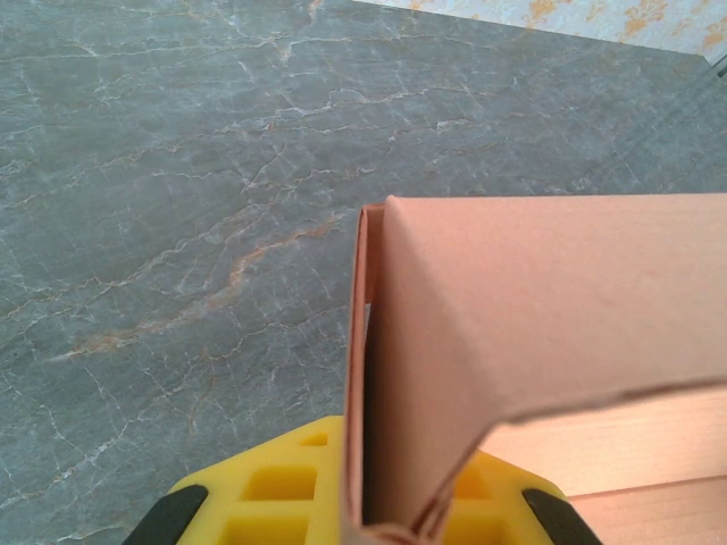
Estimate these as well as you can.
Which is closer to the camera if you compare the point at 517,487 and the point at 66,444?
the point at 517,487

Which is closer to the camera if you compare the point at 445,237 and the point at 452,74?
the point at 445,237

Which is closer to the camera if you compare the point at 477,28 and the point at 89,279?
the point at 89,279

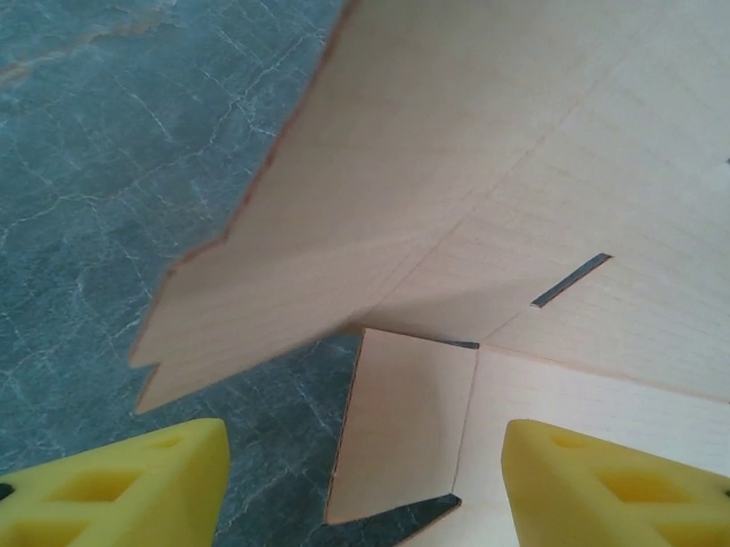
Which is closer to the camera if you compare the point at 518,484 and the point at 314,481?
the point at 518,484

Which is closer to the camera if you compare the point at 186,176 and the point at 62,286?
the point at 62,286

Which is closer to the camera if you compare the point at 208,197 and the point at 533,282?
the point at 533,282

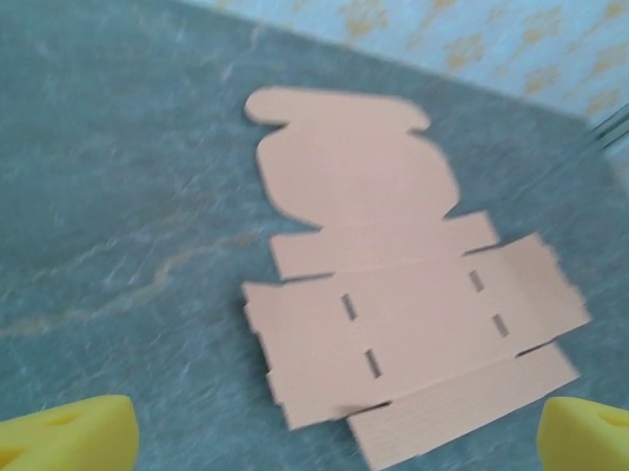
Which is closer to the camera if you compare the point at 15,244 and the point at 432,440?
the point at 15,244

Which is closer to the camera if you compare the point at 337,336 and the point at 370,244?
the point at 337,336

Which is closer to the camera if you compare the point at 0,190 and the point at 32,72?
the point at 0,190

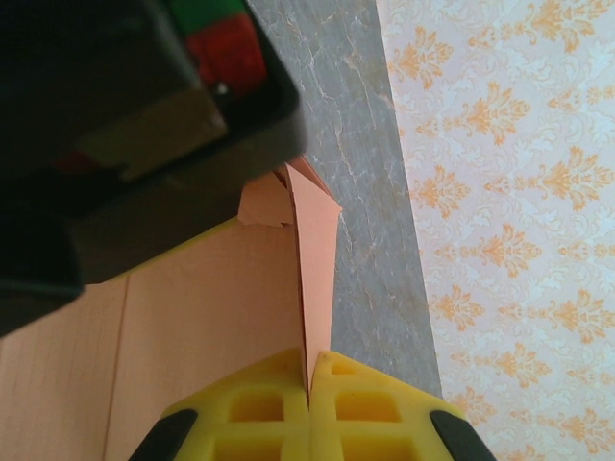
Which is closer to the camera if you compare the point at 554,29 and the point at 50,411?
the point at 50,411

Which is closer to the camera if you compare the point at 595,71 and the point at 127,302?
the point at 127,302

